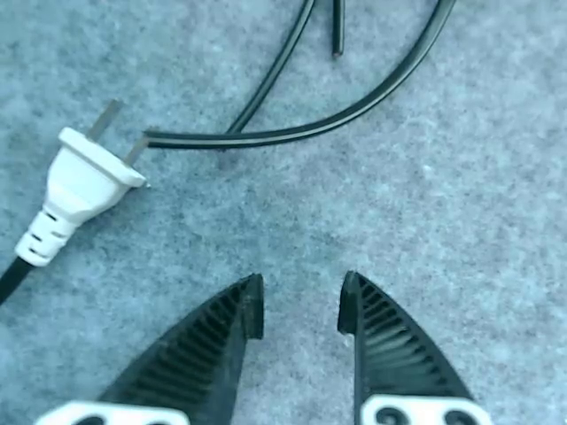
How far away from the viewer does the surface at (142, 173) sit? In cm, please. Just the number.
12.2

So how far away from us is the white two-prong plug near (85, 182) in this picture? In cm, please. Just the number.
11.0

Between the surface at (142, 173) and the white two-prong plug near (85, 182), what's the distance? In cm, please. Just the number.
1.7

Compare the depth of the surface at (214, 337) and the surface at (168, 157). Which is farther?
surface at (168, 157)

